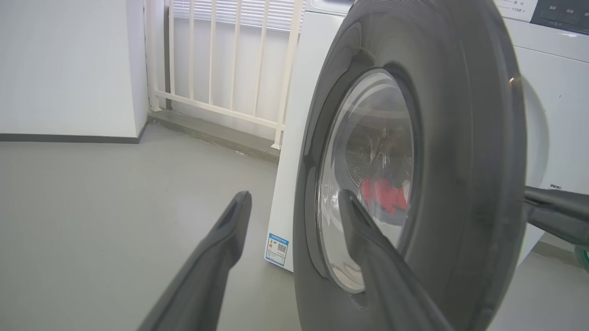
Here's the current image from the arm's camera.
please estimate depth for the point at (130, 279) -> The point at (130, 279) sits about 25.2 in away.
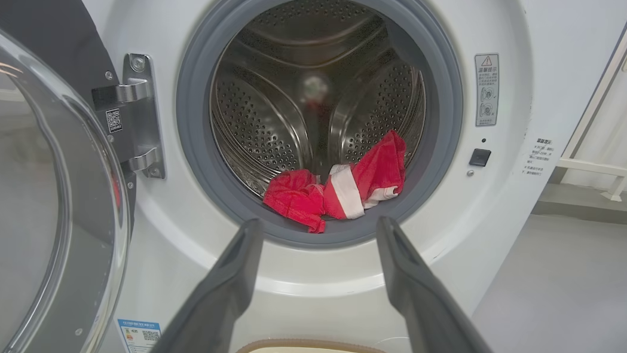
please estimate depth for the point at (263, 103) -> The point at (263, 103) sits about 28.5 in away.
